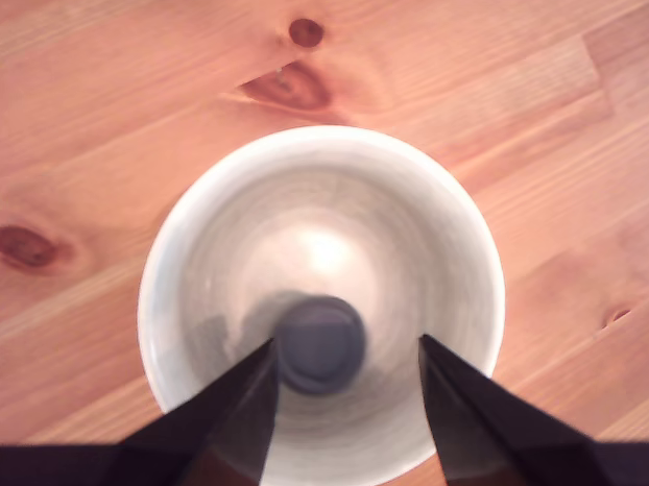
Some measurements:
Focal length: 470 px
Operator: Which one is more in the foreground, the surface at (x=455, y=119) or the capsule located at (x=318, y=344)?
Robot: capsule located at (x=318, y=344)
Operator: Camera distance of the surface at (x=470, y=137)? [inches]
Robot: 8.5
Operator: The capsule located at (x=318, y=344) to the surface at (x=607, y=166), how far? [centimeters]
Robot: 16.6
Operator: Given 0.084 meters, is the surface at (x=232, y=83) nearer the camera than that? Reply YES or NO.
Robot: NO
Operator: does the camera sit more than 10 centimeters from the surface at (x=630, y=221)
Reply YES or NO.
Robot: YES
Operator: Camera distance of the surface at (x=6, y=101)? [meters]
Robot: 0.178
